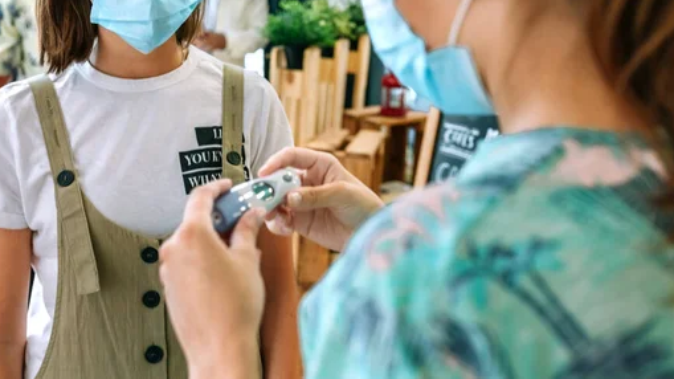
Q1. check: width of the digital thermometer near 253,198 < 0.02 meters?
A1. no

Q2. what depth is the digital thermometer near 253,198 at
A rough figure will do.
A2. 1.4 meters

